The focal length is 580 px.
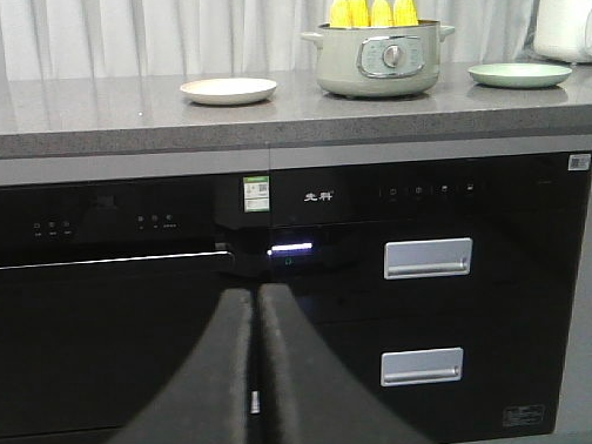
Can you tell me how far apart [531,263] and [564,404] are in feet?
1.16

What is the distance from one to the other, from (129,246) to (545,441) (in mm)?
983

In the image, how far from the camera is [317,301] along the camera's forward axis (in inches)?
44.35

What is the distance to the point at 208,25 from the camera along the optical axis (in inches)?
59.78

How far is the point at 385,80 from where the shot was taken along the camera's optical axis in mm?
1111

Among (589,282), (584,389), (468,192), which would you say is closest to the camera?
(468,192)

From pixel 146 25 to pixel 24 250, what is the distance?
0.77 metres

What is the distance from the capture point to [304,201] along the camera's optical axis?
41.10 inches

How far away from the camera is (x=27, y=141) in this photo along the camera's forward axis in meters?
0.91

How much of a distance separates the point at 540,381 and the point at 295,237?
615mm

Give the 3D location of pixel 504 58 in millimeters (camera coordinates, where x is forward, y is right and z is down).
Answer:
(1645, 576, -456)

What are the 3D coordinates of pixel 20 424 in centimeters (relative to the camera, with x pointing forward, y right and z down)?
(111.7, -52.6, 38.6)

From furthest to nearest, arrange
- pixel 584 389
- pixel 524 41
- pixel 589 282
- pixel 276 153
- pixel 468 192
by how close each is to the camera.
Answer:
pixel 524 41
pixel 584 389
pixel 589 282
pixel 468 192
pixel 276 153

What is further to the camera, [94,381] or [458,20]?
[458,20]

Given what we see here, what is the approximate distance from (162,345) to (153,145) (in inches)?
15.34

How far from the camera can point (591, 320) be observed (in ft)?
4.03

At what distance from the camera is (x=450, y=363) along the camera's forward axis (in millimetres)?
1223

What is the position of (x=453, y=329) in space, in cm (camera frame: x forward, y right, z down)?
(120.8, 31.1, 21.1)

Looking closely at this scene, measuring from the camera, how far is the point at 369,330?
117.4 cm

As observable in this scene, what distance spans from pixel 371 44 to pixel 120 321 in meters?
0.69

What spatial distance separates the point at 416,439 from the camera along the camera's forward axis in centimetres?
7.0

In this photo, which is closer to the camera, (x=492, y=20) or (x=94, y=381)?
(x=94, y=381)
